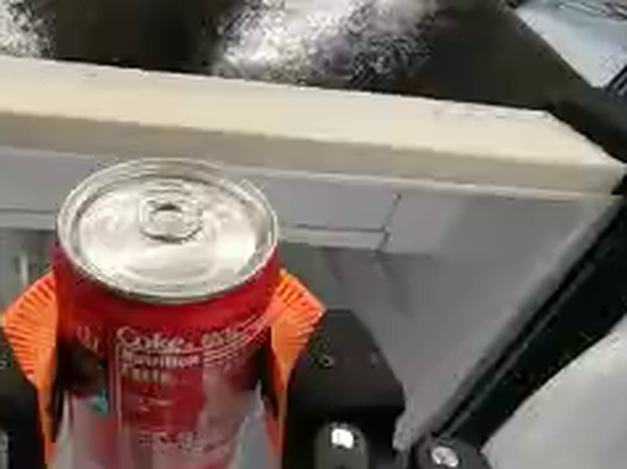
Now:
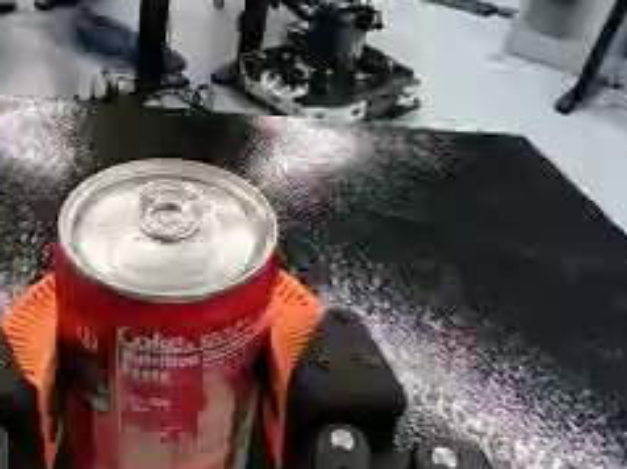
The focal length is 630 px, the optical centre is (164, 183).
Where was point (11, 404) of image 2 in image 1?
on the gripper
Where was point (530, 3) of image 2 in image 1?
out of view
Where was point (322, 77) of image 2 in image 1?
out of view
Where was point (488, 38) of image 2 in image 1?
out of view
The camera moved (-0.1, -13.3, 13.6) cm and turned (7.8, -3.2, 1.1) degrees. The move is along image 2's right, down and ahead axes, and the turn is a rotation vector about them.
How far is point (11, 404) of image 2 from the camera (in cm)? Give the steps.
Same point in image 1: it moves with the camera, so can't triangulate
Depth ≈ 13.2 cm
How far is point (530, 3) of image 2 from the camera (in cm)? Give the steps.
Same point in image 1: out of view, so can't triangulate
Depth ≈ 309.0 cm
